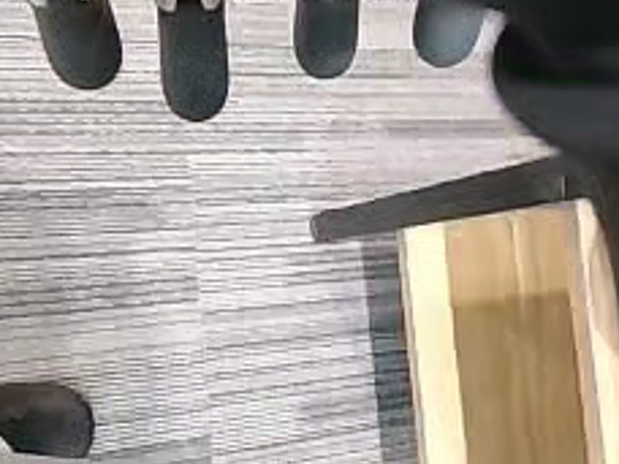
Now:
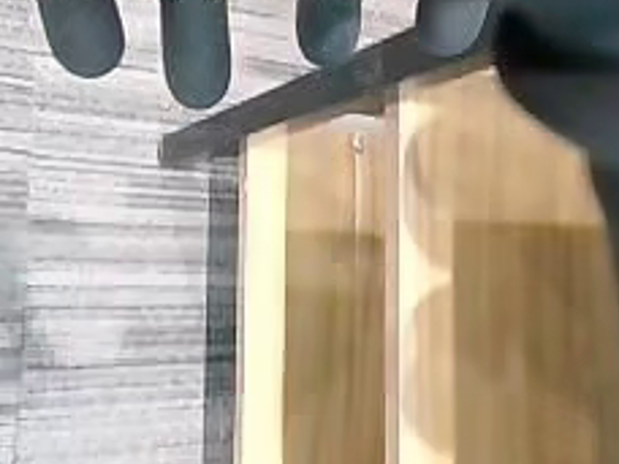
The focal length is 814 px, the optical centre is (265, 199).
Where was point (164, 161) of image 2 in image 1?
[317, 237]
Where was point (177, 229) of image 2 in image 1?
[338, 303]
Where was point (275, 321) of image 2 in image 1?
[451, 400]
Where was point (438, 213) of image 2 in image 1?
out of view
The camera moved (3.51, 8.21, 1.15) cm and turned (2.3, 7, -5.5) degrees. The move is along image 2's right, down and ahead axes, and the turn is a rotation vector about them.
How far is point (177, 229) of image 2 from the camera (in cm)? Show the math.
In image 1: (338, 303)
Lens distortion: small
With the camera's turn undone = (338, 303) rotated by (-2.3, -7, 5.5) degrees = (227, 338)
Shift in y = 338 − 229 = 109 px
Pixels from centre = 338 − 199 = 139 px
Depth = (focal length × move down − pixels from centre × move ahead) / shift = (814 × 8.21 − 139 × 1.15) / 109 = (6682.94 − 159.85) / 109 = 6523.09 / 109 = 59.8 cm
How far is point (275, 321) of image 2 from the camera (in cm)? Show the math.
In image 1: (451, 400)
Lens distortion: small
With the camera's turn undone = (451, 400) rotated by (-2.3, -7, 5.5) degrees = (329, 443)
Shift in y = 443 − 321 = 122 px
Pixels from centre = 443 − 199 = 244 px
Depth = (focal length × move down − pixels from centre × move ahead) / shift = (814 × 8.21 − 244 × 1.15) / 122 = (6682.94 − 280.6) / 122 = 6402.34 / 122 = 52.5 cm
